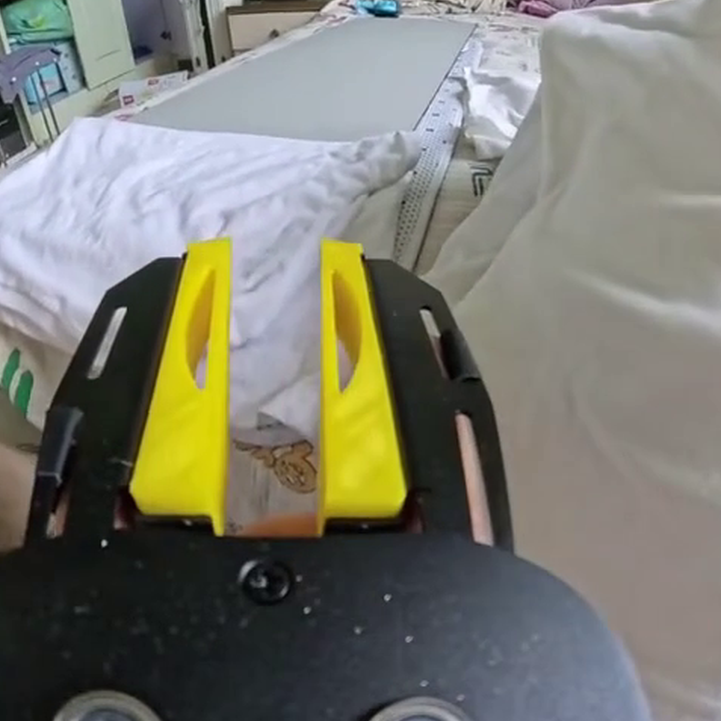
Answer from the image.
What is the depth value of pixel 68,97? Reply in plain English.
Close to 164 cm.

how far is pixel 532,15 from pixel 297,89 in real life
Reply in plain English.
It's about 154 cm.

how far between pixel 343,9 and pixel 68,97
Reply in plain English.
Best guess: 159 cm.

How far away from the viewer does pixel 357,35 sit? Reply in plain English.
Close to 91 cm.

